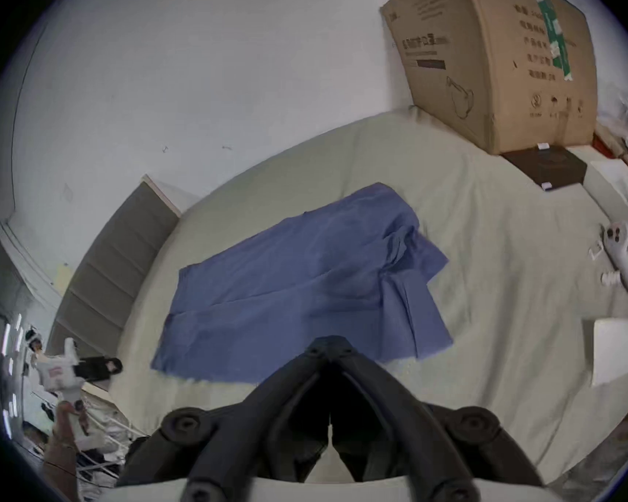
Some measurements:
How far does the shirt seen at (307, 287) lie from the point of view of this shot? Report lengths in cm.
32.9 centimeters
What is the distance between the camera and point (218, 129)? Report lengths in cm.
85.6 centimeters
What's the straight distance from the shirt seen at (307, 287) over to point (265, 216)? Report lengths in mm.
314 millimeters
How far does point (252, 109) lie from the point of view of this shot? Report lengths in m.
0.795 meters
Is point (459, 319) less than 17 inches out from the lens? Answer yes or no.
yes
